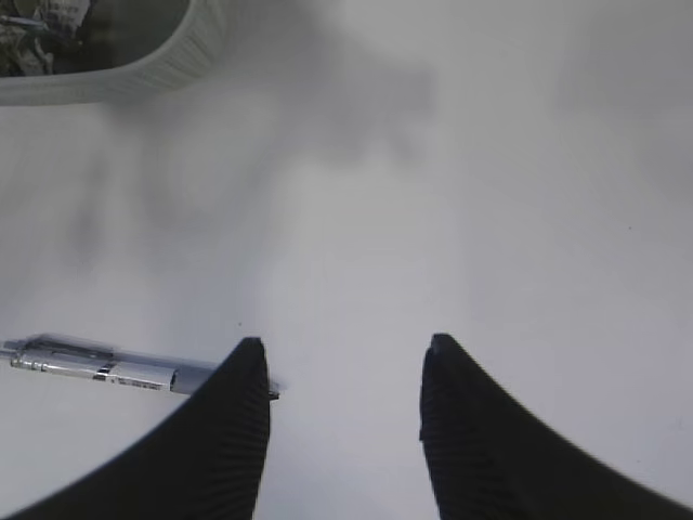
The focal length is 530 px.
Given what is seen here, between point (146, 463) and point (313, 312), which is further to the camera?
point (313, 312)

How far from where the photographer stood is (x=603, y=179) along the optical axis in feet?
0.919

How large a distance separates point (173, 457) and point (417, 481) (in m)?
0.251

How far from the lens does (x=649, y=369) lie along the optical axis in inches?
11.35

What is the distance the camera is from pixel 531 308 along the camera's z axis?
28.5 cm

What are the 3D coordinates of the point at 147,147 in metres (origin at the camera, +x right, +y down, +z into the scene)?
(-0.104, -0.047, 0.277)

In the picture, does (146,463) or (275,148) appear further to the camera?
(275,148)

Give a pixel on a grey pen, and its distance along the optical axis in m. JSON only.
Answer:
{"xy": [109, 367], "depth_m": 0.278}

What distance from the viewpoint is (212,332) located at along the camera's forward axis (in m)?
0.285

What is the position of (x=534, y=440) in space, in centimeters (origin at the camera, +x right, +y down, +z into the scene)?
(2.7, 2.9, 7.7)

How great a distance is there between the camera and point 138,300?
28.4cm

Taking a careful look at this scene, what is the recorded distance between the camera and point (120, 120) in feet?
0.906

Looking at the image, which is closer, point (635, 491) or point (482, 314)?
point (635, 491)

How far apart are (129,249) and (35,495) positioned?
14.7cm

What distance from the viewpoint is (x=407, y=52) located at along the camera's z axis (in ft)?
0.901

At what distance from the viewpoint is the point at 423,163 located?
27.9cm

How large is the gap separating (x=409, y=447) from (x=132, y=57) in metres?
0.251

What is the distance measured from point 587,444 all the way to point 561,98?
187mm
